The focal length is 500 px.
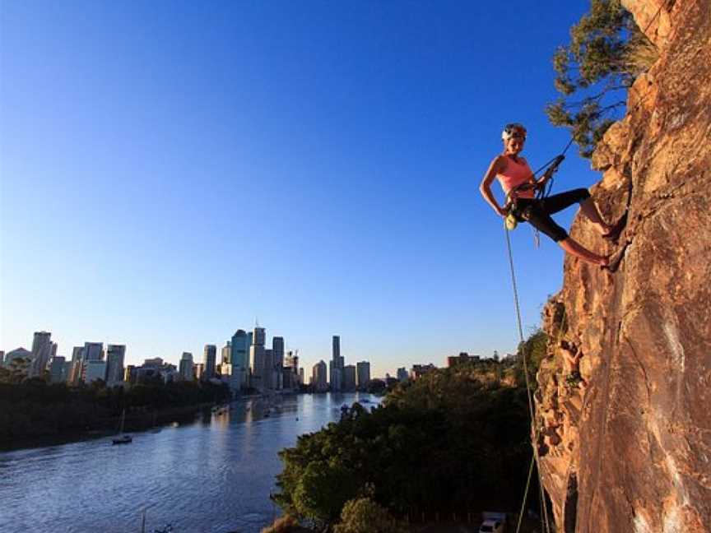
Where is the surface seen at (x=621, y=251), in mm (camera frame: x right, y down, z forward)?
(2984, -171, 5570)

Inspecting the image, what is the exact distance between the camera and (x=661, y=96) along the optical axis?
5.20 meters

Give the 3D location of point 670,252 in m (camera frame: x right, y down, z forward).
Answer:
(2.73, -0.13, 4.32)

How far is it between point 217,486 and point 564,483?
44.4 m

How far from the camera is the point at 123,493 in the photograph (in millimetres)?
44000

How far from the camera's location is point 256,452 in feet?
208

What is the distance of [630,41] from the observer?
11000mm

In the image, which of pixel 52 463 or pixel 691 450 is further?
pixel 52 463

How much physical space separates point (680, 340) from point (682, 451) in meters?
0.87

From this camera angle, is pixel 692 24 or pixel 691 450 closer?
pixel 691 450

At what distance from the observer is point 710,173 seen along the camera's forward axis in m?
4.05

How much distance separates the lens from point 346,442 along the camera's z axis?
34.7m

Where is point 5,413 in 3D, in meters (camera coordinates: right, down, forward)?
(-52.41, 21.99, 74.38)

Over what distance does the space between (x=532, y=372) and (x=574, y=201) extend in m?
35.4

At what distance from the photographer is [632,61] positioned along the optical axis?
335 inches

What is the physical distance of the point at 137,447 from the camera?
68688 millimetres

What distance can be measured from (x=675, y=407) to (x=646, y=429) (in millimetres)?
436

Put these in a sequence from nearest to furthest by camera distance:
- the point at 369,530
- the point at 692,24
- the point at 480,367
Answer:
the point at 692,24 → the point at 369,530 → the point at 480,367

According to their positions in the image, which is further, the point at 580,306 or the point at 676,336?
the point at 580,306

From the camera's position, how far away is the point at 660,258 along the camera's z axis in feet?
14.6

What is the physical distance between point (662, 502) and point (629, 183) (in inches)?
155

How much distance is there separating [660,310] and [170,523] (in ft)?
133

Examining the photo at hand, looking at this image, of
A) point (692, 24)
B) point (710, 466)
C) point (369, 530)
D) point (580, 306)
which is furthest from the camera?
point (369, 530)
